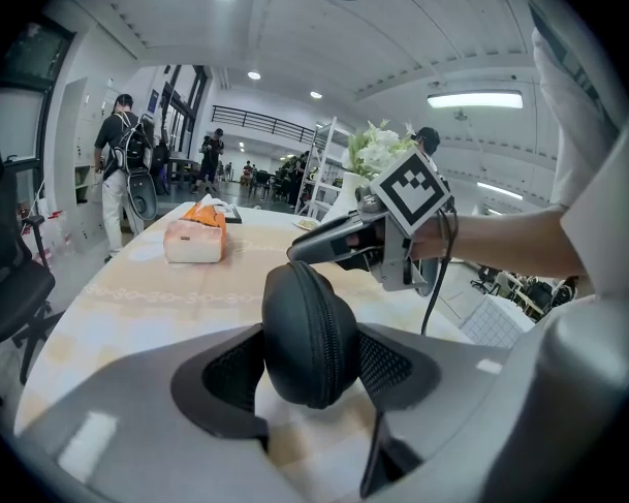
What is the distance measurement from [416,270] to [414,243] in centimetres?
4.8

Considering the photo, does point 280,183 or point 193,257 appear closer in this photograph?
point 193,257

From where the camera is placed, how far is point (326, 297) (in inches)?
3.91

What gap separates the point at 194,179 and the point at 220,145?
1.076 metres

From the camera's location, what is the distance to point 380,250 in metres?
0.176

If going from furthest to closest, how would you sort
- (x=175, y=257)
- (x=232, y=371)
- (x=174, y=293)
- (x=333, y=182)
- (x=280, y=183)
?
1. (x=280, y=183)
2. (x=333, y=182)
3. (x=175, y=257)
4. (x=174, y=293)
5. (x=232, y=371)

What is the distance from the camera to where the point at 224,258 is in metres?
0.258

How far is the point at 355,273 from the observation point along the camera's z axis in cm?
35.3

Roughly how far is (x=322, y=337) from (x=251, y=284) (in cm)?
17.0

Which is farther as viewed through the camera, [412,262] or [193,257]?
[193,257]

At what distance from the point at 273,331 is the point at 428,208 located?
17.1 centimetres

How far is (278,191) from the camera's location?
3.972m

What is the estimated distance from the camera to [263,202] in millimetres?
3635

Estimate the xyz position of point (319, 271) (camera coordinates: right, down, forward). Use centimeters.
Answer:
(1.1, 4.0, 31.6)

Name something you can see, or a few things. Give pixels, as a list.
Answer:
- black glasses case (310,324)

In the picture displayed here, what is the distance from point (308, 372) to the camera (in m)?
0.077

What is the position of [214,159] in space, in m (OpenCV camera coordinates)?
(-2.331, -2.167, 2.935)

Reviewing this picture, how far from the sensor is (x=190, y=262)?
0.213 metres
